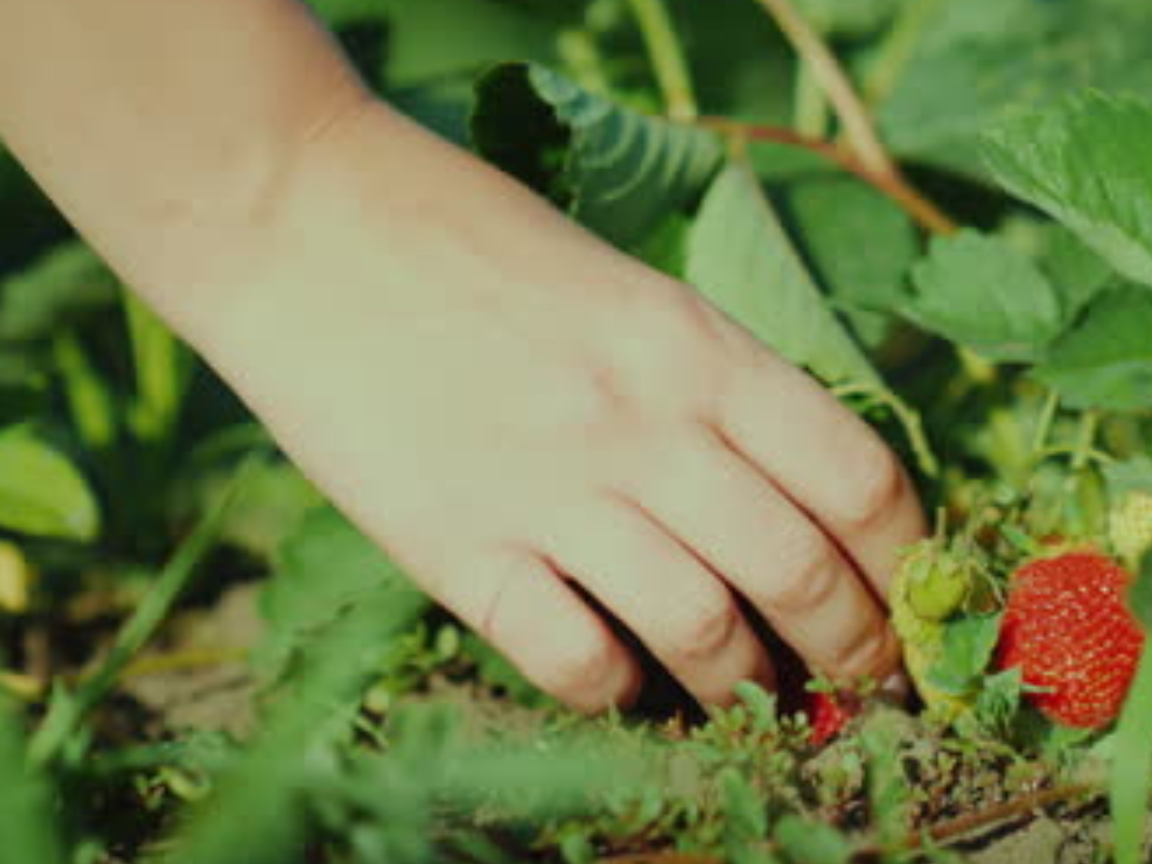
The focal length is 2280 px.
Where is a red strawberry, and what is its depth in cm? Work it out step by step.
Location: (1073, 638)
Edges: (1059, 554), (1083, 725)
Span in the image = sqrt((1083 - 1059)^2 + (725 - 554)^2) = 173 px
Actual span ≈ 3.3 cm
Distance from the camera = focal length * actual span / span in the image = 2280 * 3.3 / 173 = 43.5 cm
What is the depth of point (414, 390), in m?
0.440
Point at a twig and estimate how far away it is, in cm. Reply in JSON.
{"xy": [866, 851], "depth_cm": 39.2}
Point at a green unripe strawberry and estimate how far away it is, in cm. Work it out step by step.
Location: (929, 613)
Edges: (929, 708), (933, 540)
Span in the image = sqrt((933 - 929)^2 + (708 - 540)^2) = 168 px
Actual span ≈ 3.2 cm
Distance from the camera = focal length * actual span / span in the image = 2280 * 3.2 / 168 = 43.4 cm
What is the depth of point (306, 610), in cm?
50.0
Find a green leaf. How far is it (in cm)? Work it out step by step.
Location: (590, 148)
Edges: (477, 103), (695, 194)
Span in the image = sqrt((695 - 477)^2 + (194 - 103)^2) = 236 px
Actual span ≈ 5.3 cm
Distance from the camera = focal length * actual span / span in the image = 2280 * 5.3 / 236 = 51.2 cm
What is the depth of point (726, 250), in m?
0.531
